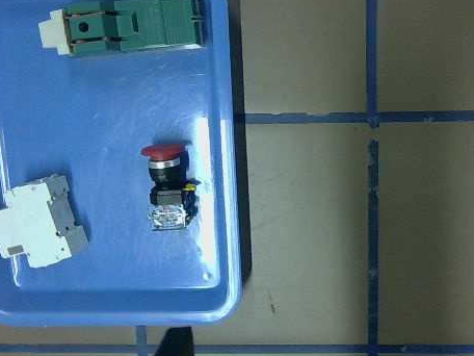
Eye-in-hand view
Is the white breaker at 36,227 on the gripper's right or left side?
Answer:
Going by the photo, left.
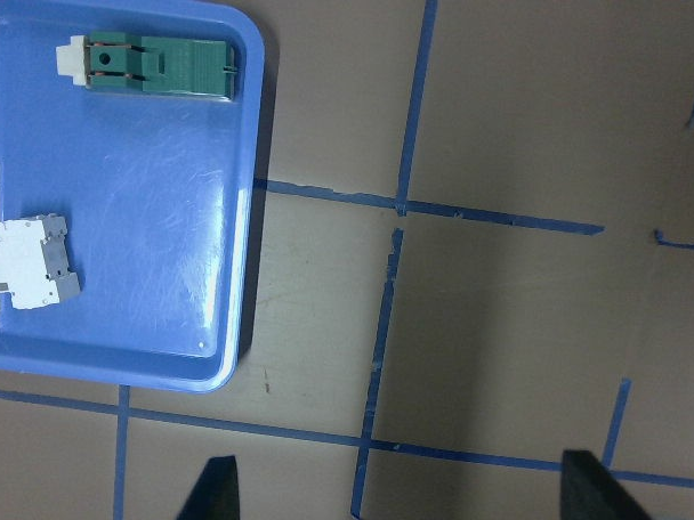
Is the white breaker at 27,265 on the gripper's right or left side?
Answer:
Going by the photo, left.
